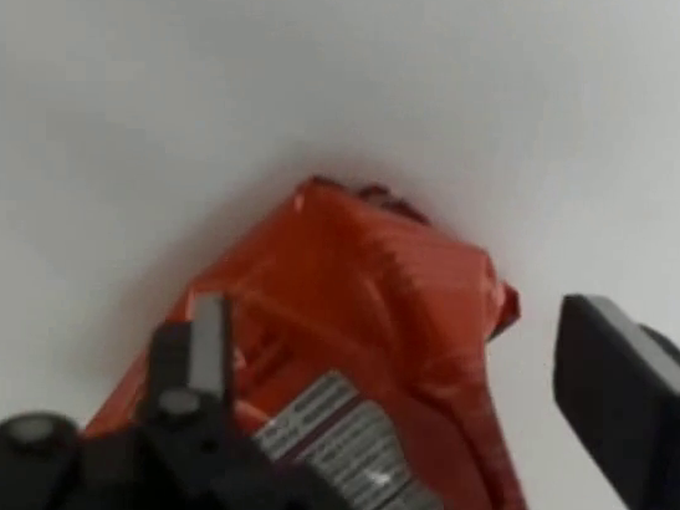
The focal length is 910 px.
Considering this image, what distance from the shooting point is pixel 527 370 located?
0.823ft

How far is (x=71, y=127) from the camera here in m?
0.190

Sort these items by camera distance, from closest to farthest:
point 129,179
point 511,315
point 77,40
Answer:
point 77,40
point 129,179
point 511,315

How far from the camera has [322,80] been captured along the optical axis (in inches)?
7.20

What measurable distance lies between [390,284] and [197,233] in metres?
0.057

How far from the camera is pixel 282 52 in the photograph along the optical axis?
178 mm

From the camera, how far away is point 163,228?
0.211 meters

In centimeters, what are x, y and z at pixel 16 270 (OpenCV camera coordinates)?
(-8.1, 0.4, 22.1)

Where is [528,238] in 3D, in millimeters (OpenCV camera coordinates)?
(43, -4, 216)

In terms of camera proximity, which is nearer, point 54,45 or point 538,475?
point 54,45

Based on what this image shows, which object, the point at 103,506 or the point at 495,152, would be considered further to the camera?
the point at 495,152

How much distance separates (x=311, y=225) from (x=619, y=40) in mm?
68

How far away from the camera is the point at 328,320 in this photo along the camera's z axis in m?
0.182

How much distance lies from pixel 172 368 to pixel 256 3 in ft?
0.238

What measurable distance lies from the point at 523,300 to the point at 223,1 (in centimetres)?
10.8

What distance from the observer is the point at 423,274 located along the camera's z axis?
179mm

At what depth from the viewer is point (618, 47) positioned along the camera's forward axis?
0.179 metres
